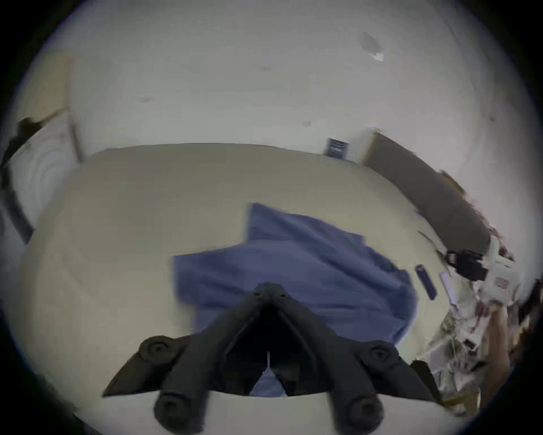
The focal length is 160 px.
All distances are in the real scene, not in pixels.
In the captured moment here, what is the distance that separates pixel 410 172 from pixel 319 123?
0.699m

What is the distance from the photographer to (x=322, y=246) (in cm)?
38.3

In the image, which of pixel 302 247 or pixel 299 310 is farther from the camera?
pixel 302 247

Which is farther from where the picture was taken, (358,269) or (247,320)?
(358,269)

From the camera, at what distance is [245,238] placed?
1.244ft

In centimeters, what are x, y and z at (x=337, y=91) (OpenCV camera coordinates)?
(42.3, -81.4, 75.9)

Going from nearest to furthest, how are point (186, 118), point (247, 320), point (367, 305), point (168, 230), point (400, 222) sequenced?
point (247, 320), point (367, 305), point (168, 230), point (400, 222), point (186, 118)

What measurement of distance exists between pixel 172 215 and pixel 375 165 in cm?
136.7

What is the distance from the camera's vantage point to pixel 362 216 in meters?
0.556

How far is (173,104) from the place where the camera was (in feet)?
2.063

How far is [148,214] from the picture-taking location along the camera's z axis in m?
0.363

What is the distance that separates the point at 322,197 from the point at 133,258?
0.625 meters

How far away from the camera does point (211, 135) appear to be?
82.4cm

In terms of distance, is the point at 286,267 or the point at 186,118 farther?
the point at 186,118

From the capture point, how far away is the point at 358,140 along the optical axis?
3.405ft

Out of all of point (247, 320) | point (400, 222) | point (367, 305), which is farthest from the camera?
point (400, 222)

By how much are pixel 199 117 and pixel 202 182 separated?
1.703 ft

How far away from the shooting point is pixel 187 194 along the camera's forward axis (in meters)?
0.456

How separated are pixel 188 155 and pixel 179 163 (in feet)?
0.314

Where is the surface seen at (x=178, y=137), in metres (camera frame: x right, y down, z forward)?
(-0.550, -0.475, 0.770)

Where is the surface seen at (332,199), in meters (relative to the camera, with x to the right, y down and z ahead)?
(0.236, -0.074, 0.597)

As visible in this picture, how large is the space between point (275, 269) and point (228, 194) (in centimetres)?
28.8

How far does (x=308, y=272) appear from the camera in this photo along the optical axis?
33.5 cm
